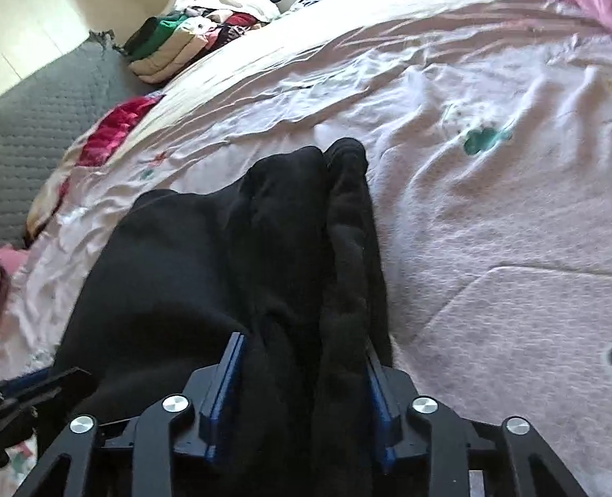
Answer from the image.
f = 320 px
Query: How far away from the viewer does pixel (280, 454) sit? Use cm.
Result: That's 8.9 centimetres.
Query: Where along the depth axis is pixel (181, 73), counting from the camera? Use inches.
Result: 54.7 inches, roughly.
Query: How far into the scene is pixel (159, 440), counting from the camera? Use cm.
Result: Pixel (159, 440) sits about 5.8 centimetres away.
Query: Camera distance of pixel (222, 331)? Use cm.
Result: Approximately 12.3 centimetres.
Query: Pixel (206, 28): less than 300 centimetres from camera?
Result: Yes.
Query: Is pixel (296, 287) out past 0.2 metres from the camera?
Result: No.
